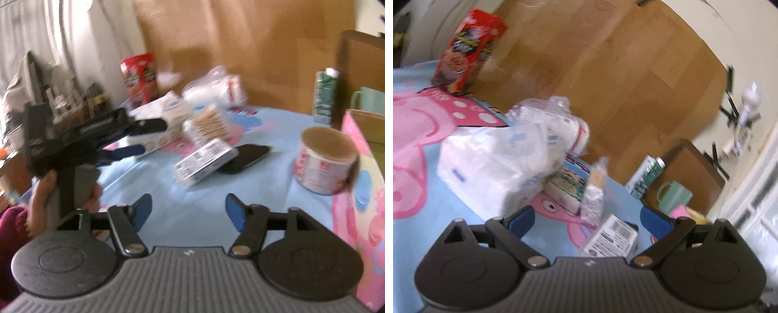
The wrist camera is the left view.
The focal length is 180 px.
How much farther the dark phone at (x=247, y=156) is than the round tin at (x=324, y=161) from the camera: 9.6 centimetres.
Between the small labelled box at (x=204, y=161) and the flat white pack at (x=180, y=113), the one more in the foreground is the small labelled box.
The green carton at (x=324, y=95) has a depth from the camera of 30.6 centimetres.
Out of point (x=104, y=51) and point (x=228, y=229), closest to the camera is point (x=228, y=229).
